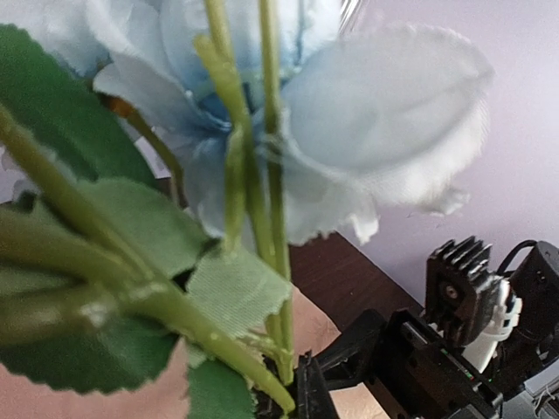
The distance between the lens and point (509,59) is 16.9 inches.
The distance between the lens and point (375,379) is 7.4 inches.
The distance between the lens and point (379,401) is 7.1 inches.
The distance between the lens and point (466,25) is 18.5 inches.
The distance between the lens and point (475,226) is 21.9 inches.
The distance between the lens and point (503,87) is 18.2 inches.
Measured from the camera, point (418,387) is 6.0 inches away.
